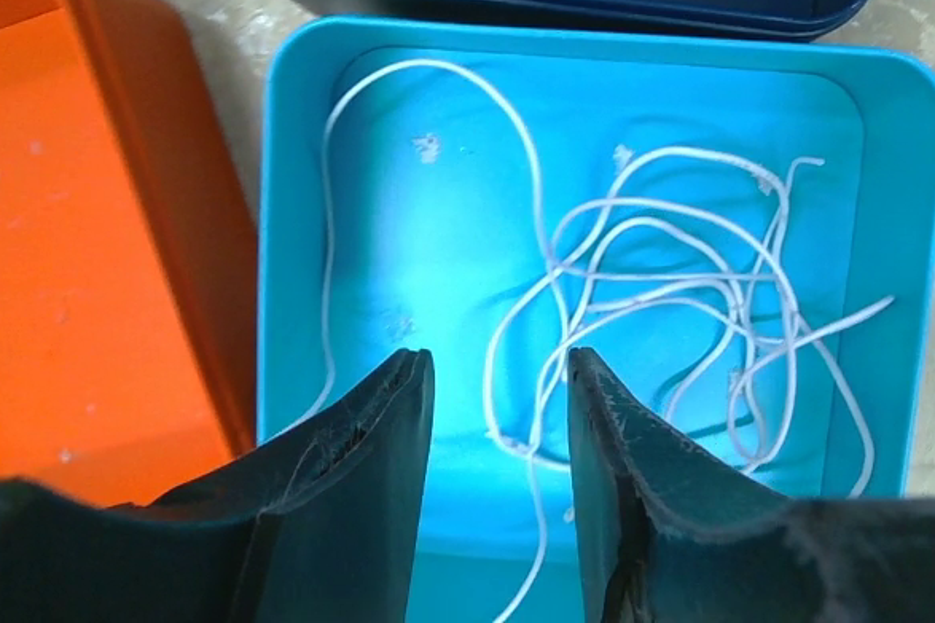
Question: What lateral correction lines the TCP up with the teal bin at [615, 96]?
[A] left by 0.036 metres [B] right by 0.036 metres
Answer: [B]

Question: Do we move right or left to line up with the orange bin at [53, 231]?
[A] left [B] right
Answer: [A]

